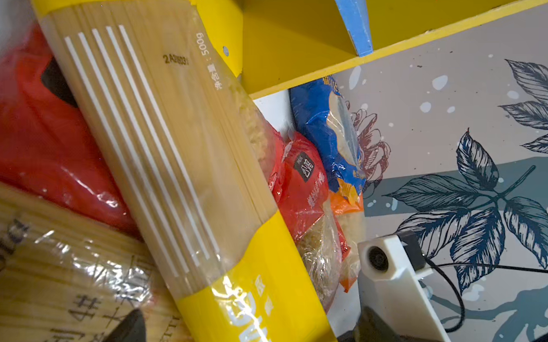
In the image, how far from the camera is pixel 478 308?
62.2cm

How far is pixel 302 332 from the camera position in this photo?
175 mm

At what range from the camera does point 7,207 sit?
89 millimetres

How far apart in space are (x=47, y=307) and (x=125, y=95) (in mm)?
85

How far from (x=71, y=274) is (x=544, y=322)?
784 mm

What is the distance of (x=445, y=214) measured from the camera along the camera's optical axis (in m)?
0.664

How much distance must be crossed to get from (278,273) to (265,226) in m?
0.028

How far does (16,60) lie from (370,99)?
2.523 feet

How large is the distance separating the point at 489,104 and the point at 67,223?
30.85 inches

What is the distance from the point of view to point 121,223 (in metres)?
0.134

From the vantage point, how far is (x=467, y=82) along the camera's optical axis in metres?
0.664

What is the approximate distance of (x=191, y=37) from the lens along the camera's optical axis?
0.143 metres

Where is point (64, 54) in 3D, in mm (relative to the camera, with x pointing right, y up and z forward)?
(-89, 46, 107)

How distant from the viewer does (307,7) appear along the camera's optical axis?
27.2 cm

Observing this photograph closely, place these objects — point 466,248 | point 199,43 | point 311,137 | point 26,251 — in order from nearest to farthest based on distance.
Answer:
point 26,251, point 199,43, point 311,137, point 466,248

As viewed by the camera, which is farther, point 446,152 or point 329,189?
point 446,152

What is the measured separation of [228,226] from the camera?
14.5 centimetres

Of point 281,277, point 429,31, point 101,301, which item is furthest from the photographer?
point 429,31

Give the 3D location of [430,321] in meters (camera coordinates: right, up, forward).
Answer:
(0.116, -0.105, 0.222)

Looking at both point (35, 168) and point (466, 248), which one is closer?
point (35, 168)

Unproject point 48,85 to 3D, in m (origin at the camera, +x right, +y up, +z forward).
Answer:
(-0.097, 0.035, 0.109)

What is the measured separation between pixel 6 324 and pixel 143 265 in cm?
5.3

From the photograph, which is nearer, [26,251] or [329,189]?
[26,251]
